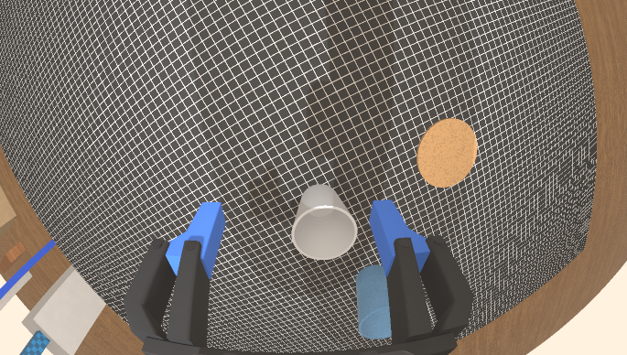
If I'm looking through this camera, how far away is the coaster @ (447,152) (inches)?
13.4 inches
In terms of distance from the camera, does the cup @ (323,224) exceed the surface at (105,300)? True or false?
false
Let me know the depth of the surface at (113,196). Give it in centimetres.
34.4 centimetres
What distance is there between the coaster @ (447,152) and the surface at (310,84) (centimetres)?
20.7 centimetres
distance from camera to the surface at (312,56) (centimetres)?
29.0 centimetres
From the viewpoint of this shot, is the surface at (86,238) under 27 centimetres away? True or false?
false
